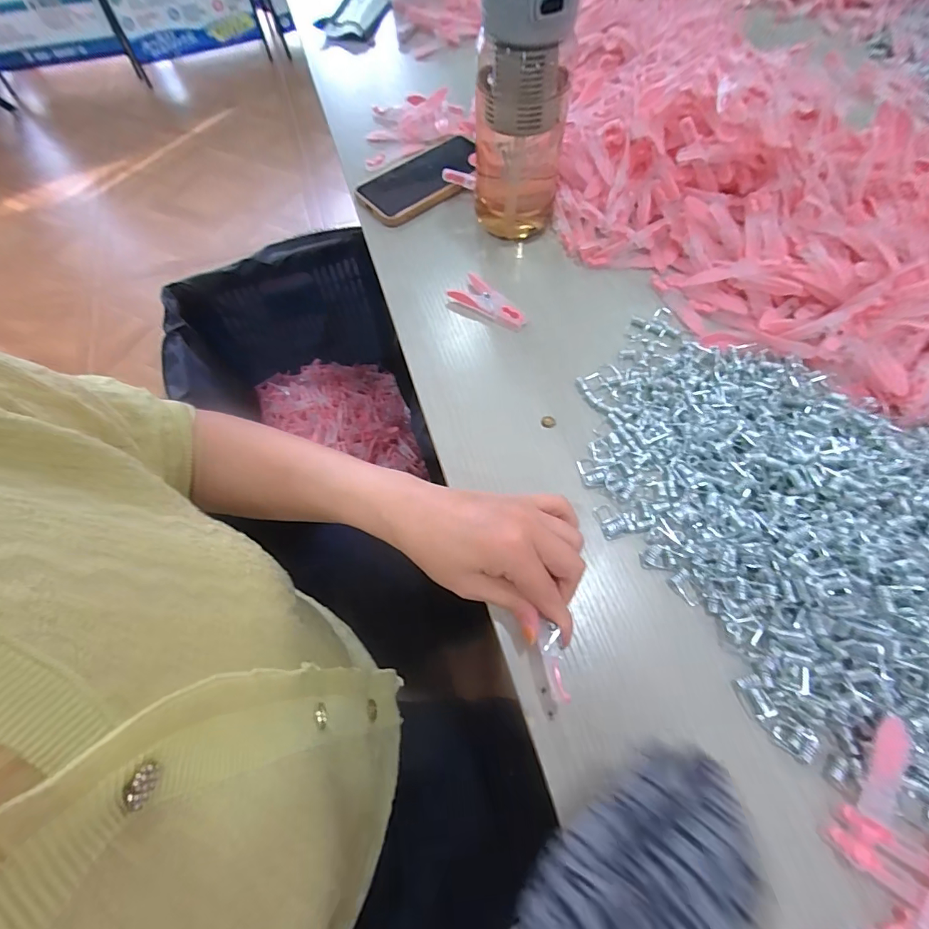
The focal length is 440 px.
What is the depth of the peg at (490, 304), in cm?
42.7
